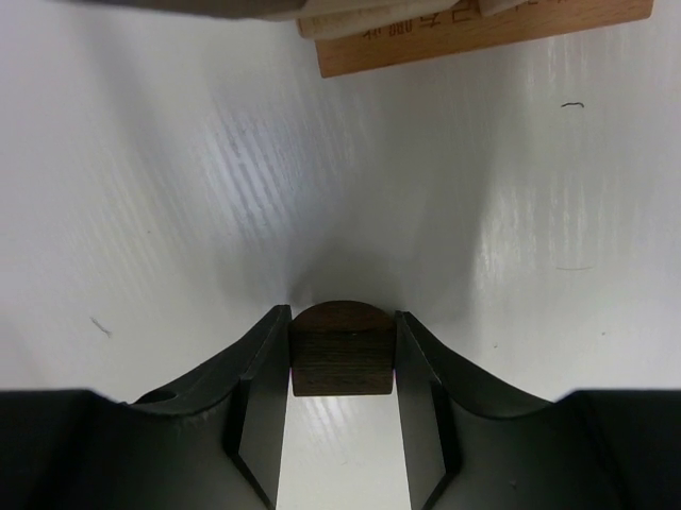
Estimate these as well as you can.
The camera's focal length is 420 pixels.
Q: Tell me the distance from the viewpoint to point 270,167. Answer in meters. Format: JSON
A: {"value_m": 0.130}
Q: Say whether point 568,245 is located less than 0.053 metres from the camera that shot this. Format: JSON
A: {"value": false}
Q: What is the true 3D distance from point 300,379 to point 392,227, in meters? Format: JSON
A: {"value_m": 0.060}
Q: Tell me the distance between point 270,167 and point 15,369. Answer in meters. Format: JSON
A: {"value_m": 0.166}
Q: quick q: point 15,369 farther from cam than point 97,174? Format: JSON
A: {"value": true}
